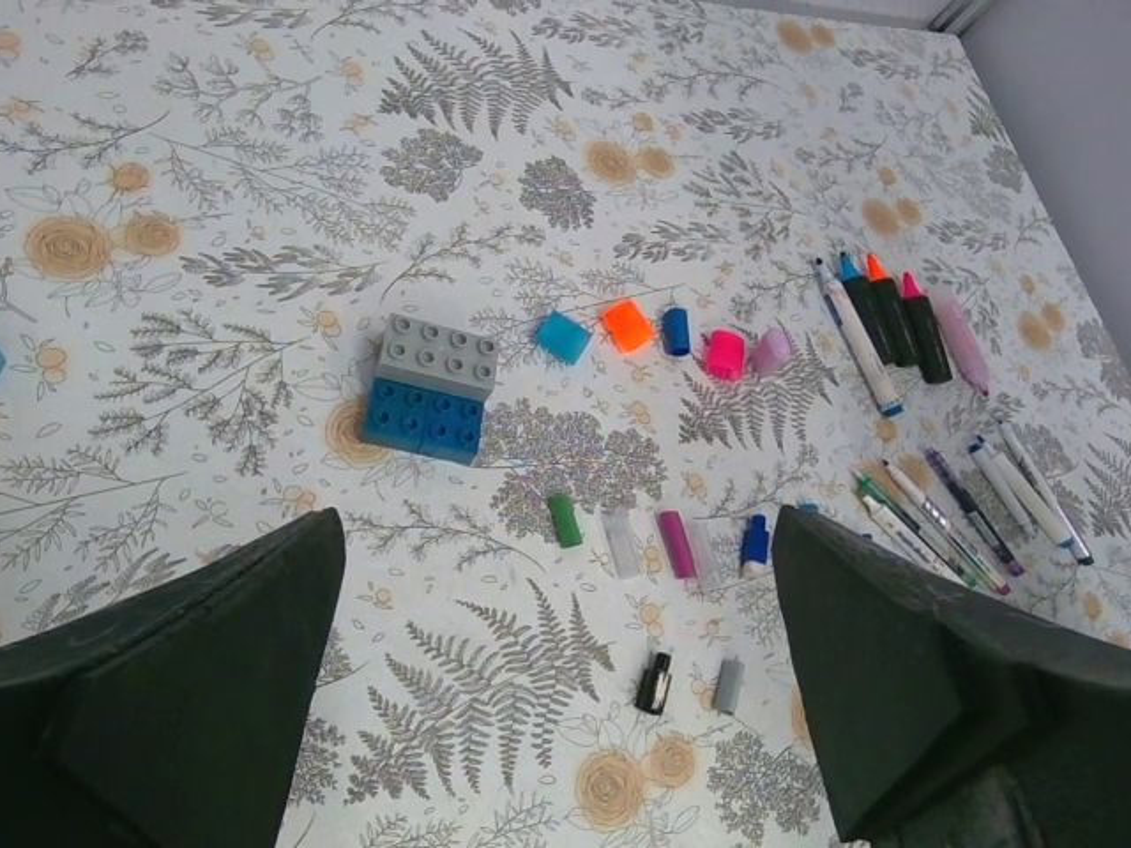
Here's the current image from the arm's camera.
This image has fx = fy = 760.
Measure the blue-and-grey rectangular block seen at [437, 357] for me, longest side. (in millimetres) Roughly 63 millimetres
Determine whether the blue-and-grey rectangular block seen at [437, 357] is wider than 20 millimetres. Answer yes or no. Yes
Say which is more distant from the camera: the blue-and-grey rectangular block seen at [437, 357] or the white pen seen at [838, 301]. The white pen
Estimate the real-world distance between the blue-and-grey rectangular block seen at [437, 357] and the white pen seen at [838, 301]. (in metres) Roughly 0.340 metres
